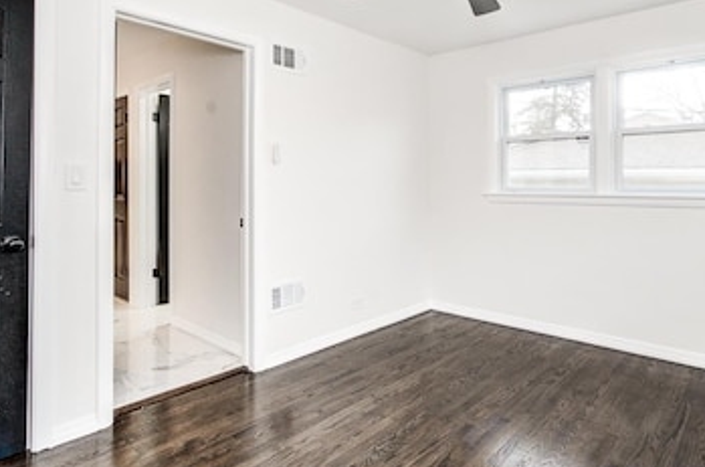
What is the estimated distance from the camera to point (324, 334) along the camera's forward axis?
386 cm

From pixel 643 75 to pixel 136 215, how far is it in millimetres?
4596

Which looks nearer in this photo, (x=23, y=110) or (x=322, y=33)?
(x=23, y=110)

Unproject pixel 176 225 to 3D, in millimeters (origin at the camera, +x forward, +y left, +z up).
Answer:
(4286, 1415, 105)

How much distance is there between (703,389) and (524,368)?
107cm

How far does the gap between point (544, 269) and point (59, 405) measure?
328cm

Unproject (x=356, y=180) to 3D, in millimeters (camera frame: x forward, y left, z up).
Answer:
(4011, -68, 459)

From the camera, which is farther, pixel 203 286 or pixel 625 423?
pixel 203 286

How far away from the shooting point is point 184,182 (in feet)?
13.6

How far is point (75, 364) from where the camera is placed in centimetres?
267

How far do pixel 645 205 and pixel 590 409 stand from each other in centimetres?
153

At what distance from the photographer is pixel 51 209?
2.52 meters

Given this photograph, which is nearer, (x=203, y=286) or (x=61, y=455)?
(x=61, y=455)

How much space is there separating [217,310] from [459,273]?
2.13m

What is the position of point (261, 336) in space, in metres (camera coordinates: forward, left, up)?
(3.46, 0.57, -0.66)

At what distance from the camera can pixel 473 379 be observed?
123 inches

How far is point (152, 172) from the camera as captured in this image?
4.72 metres

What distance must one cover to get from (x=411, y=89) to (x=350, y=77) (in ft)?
2.64

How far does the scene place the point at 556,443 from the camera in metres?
2.35

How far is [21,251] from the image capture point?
2.47 m

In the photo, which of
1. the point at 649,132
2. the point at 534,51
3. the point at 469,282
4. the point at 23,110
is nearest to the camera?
the point at 23,110

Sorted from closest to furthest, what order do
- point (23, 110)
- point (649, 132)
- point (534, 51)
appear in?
point (23, 110), point (649, 132), point (534, 51)

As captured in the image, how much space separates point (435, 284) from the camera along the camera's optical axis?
15.6ft
